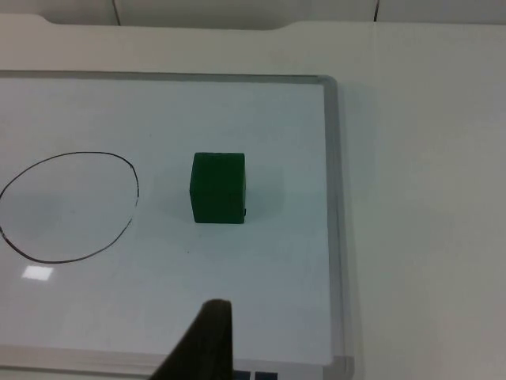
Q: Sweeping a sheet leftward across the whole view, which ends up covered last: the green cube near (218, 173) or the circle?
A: the circle
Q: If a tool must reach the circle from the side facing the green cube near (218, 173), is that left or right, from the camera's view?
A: right
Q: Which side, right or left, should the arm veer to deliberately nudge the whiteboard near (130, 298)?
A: left
